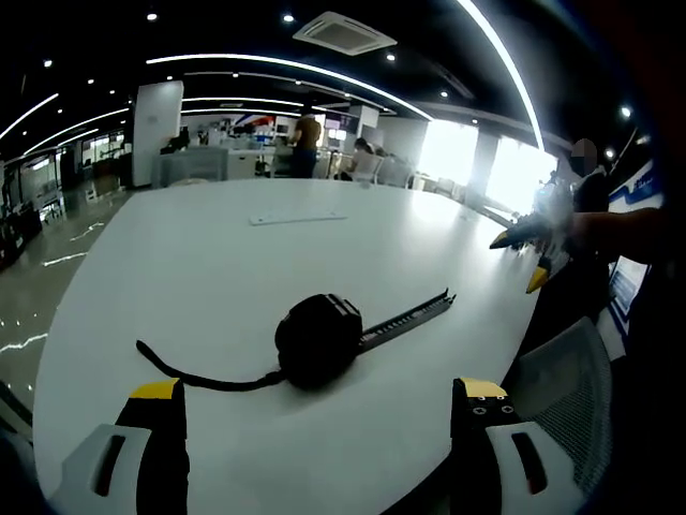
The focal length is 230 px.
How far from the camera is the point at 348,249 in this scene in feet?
1.636

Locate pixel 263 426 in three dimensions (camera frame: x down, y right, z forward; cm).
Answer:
(14.1, -6.1, 16.6)

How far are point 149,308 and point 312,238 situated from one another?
37.1 cm

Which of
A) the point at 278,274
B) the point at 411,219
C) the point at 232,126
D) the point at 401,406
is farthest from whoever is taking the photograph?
the point at 232,126

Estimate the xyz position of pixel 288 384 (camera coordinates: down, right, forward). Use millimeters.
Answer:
(116, -43, 211)

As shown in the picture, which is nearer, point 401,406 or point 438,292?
point 401,406

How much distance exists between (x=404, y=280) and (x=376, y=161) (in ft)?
9.929

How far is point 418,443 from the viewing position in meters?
0.165

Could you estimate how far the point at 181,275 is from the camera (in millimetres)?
323

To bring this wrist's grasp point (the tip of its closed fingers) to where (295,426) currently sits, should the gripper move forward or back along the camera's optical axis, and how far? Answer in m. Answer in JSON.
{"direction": "forward", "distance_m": 0.057}

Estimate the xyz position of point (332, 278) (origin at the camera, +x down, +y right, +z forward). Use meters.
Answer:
(0.012, 0.004, 0.390)

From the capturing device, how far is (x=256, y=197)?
73.8 cm

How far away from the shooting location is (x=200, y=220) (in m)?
0.519

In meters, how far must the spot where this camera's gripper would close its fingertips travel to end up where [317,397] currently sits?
0.113

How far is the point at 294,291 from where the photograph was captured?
0.344 meters

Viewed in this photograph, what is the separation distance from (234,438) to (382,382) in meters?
0.166

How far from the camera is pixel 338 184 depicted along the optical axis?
1.206m

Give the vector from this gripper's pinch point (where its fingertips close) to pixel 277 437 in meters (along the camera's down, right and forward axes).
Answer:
(0.089, -0.051, 0.045)

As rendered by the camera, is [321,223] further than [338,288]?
Yes

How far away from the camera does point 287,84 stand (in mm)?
4191

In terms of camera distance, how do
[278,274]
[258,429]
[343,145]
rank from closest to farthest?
[258,429]
[278,274]
[343,145]

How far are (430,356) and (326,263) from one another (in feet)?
0.826

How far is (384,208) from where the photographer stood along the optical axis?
2.893 feet

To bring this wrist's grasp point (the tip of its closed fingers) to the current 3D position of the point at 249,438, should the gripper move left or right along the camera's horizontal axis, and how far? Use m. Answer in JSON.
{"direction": "left", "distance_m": 0.075}

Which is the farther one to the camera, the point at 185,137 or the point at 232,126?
the point at 232,126

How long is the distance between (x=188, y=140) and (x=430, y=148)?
5.335 meters

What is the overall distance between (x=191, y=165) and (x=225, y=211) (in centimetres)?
65.4
